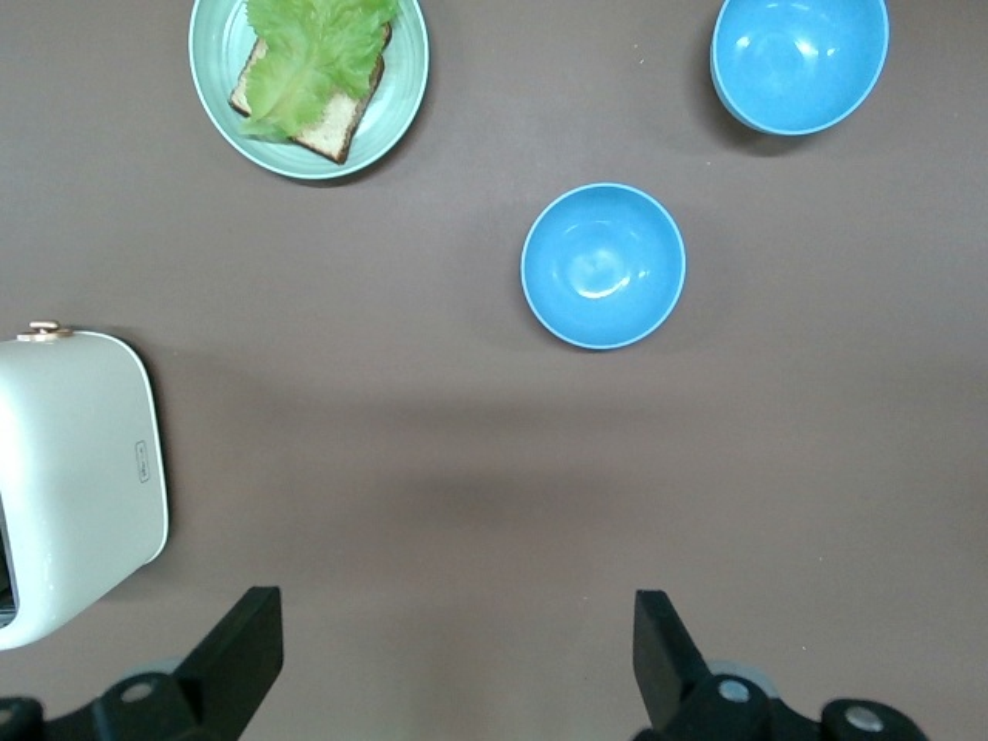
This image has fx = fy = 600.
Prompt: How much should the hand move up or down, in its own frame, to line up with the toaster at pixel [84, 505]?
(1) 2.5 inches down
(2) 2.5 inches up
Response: (1) 2.5 inches down

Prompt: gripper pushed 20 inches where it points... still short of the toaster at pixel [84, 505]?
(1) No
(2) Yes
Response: (1) No

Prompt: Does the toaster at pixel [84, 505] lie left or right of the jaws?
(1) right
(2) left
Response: (2) left

